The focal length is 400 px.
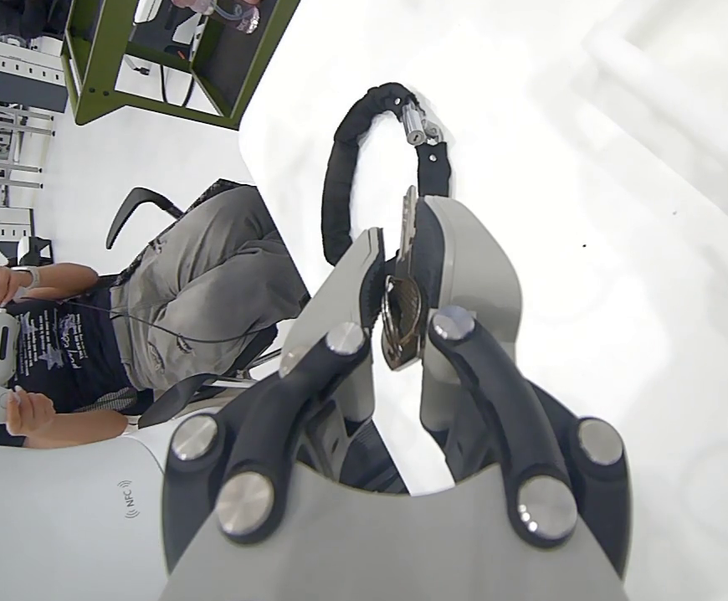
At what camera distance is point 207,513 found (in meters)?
0.071

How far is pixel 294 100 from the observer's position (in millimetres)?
559

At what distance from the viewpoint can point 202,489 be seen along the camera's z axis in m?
0.073

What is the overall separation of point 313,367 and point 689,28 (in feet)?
1.081

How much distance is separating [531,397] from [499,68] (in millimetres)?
359

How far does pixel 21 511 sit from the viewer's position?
1.242ft

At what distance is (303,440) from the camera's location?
77mm

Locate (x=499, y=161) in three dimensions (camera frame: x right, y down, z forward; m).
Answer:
(0.122, -0.126, 0.345)

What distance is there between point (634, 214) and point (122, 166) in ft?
11.973

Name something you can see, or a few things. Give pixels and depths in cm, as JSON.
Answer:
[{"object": "silver key", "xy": [402, 280], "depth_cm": 12.0}]

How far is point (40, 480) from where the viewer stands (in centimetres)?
41.0

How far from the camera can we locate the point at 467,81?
0.358 metres

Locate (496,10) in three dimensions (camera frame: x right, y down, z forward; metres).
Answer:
(0.122, -0.273, 0.325)

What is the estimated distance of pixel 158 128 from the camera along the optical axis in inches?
104.45

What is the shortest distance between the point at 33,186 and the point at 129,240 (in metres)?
3.107

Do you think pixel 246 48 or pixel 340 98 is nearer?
pixel 340 98

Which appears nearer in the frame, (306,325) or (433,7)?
(306,325)

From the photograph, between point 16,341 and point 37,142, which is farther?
point 37,142
